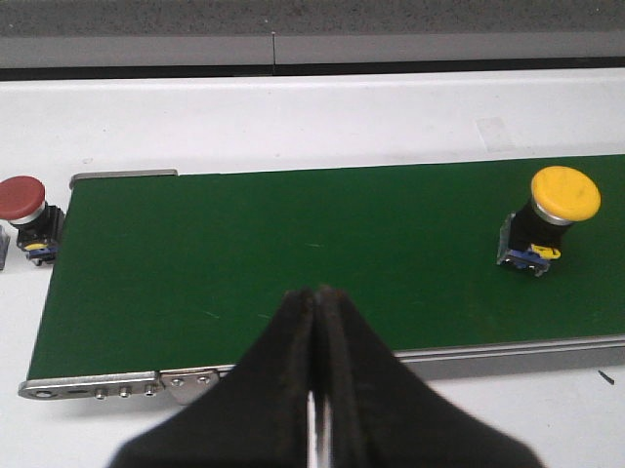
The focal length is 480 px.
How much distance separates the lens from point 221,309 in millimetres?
306

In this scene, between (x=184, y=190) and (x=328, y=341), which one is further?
(x=184, y=190)

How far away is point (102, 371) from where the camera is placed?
28.1 cm

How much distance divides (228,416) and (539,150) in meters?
0.491

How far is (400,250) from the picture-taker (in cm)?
33.6

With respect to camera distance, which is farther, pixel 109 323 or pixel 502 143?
pixel 502 143

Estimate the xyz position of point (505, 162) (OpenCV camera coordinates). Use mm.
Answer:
(153, -40, 384)

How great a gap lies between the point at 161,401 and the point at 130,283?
9.1 cm

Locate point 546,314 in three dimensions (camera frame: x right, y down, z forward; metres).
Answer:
(0.150, 0.066, 0.311)

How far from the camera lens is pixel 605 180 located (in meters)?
0.377

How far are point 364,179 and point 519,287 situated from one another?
0.434 feet

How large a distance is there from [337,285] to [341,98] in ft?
0.861

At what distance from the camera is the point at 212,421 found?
0.206 ft

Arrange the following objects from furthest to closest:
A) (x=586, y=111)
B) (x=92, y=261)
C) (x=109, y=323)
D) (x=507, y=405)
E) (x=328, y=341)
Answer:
(x=586, y=111)
(x=507, y=405)
(x=92, y=261)
(x=109, y=323)
(x=328, y=341)

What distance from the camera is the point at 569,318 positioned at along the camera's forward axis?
1.015 feet

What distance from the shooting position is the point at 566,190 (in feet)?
0.943

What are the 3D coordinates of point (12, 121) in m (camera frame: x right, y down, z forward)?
(-0.299, -0.091, 0.480)

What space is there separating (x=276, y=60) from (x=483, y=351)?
1.229 ft

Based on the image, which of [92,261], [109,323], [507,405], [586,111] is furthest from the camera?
[586,111]

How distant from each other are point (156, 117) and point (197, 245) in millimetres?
215

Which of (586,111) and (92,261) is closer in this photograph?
(92,261)

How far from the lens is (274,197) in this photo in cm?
35.8

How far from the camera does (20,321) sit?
14.37 inches
